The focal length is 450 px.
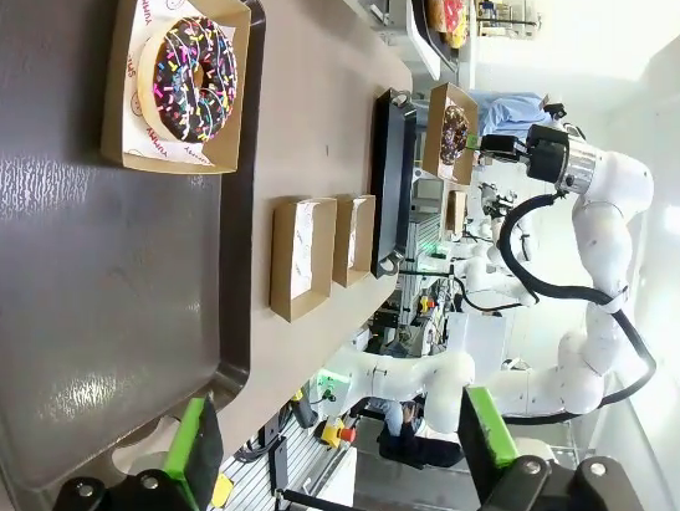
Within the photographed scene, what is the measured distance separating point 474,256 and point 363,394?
5.992 ft

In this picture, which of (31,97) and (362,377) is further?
(362,377)

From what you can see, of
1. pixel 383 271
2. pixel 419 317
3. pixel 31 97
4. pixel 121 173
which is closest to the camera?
pixel 31 97

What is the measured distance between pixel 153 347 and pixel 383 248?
0.704m

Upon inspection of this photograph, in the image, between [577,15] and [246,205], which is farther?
[577,15]

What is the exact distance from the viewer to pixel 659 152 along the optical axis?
3200 millimetres

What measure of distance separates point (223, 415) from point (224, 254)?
18.1 centimetres

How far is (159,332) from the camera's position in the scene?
34.6cm

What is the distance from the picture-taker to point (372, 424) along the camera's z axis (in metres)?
3.744

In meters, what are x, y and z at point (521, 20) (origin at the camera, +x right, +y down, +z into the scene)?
(1.911, -2.499, 4.059)

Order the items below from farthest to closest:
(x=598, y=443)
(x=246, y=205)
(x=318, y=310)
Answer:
(x=598, y=443) > (x=318, y=310) > (x=246, y=205)

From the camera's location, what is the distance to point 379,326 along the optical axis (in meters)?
2.790

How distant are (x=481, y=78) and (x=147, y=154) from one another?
4.773 metres

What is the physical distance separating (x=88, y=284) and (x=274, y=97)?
0.990ft

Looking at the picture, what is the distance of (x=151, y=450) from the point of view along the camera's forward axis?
1.086 ft

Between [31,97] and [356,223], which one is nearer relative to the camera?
[31,97]

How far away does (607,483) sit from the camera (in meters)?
0.077

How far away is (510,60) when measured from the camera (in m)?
4.217

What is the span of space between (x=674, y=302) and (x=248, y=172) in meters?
3.522

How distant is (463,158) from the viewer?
2.163ft

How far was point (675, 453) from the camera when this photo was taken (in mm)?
2186

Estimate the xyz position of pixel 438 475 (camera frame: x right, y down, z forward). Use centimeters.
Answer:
(85.7, 194.5, 359.0)

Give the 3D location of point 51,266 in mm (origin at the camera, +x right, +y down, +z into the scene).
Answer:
(-179, 7, 240)
